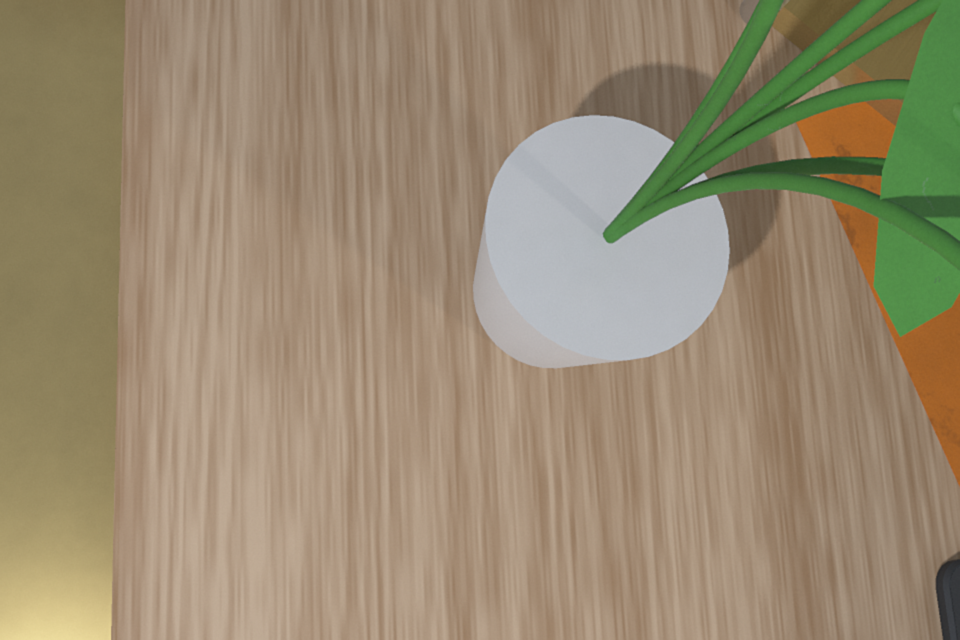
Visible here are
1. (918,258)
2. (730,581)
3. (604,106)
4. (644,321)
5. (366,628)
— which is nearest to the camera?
(918,258)

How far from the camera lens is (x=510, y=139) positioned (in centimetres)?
45.7

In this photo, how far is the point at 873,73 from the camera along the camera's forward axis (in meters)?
0.484

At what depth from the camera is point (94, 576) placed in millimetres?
1197

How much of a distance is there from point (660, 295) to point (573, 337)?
0.107 feet

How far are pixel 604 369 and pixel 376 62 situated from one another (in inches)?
5.69

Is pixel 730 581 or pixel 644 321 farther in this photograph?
pixel 730 581

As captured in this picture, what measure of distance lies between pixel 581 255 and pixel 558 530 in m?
0.109

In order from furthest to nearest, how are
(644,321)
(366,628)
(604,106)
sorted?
(604,106) > (366,628) > (644,321)

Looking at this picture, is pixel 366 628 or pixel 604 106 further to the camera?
pixel 604 106

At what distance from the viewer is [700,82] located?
18.98 inches

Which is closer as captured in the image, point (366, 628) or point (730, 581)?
point (366, 628)

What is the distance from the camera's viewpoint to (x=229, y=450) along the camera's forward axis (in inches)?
16.00

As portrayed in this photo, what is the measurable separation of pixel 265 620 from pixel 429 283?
13.1cm

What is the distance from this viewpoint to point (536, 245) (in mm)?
370

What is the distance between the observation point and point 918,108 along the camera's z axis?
0.225 meters

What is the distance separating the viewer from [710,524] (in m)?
0.438

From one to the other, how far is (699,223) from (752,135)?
10.3cm

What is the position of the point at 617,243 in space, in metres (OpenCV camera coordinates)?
(0.043, -0.024, 0.377)

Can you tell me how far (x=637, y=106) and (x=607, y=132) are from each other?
0.094m

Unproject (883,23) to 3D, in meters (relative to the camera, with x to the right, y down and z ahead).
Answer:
(0.085, -0.062, 0.251)

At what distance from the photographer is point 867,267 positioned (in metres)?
0.478

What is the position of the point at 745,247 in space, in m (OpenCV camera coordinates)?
(0.104, -0.029, 0.469)
